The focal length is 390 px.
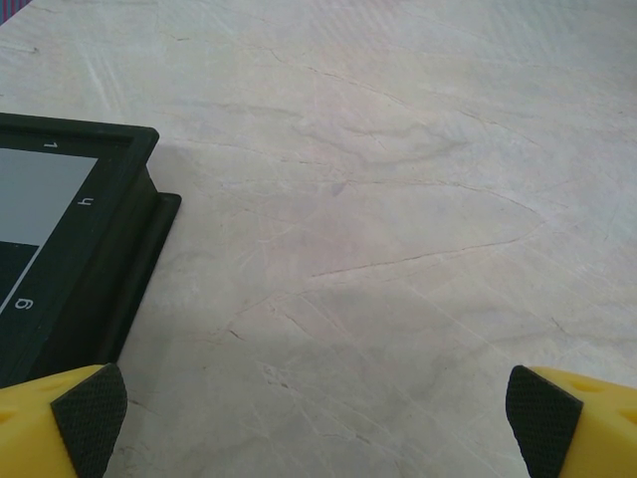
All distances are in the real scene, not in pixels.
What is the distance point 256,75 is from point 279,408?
0.675ft

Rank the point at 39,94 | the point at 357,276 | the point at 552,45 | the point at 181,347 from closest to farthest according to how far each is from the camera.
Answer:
the point at 181,347 < the point at 357,276 < the point at 39,94 < the point at 552,45

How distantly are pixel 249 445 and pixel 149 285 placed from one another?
0.076m

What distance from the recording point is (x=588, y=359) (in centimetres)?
15.0

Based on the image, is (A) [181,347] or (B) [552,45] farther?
(B) [552,45]

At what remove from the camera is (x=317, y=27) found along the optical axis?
29.5cm

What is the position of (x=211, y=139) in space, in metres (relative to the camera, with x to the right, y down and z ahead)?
(-0.056, -0.055, 0.216)

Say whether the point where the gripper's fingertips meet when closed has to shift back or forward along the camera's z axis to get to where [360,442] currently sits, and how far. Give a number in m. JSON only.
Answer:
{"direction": "forward", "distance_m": 0.038}

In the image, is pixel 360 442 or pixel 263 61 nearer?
pixel 360 442

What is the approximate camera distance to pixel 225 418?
133 mm

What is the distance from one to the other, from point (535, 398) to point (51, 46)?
1.109ft

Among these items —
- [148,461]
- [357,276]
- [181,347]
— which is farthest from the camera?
[357,276]

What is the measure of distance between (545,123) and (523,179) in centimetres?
5.7

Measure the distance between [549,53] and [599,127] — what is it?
0.279 feet

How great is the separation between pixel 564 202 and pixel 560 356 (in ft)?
0.283

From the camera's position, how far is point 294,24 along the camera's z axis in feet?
0.970

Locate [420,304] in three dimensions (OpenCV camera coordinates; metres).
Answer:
(0.045, 0.026, 0.162)

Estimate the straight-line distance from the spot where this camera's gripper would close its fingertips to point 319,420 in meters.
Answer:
0.049

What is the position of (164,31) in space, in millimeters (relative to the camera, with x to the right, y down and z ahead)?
(-109, -153, 284)

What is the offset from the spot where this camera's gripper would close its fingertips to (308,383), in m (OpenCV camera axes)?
(-0.003, 0.017, 0.048)

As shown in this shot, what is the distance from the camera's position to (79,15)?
29.4 cm

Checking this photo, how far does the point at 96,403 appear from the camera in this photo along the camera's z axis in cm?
8.3

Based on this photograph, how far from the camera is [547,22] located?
1.028 ft

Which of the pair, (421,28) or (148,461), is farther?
(421,28)

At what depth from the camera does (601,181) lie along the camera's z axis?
8.18 inches

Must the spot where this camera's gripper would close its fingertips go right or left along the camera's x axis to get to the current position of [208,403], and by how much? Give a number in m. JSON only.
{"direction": "left", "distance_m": 0.037}

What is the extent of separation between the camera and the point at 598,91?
0.258 m
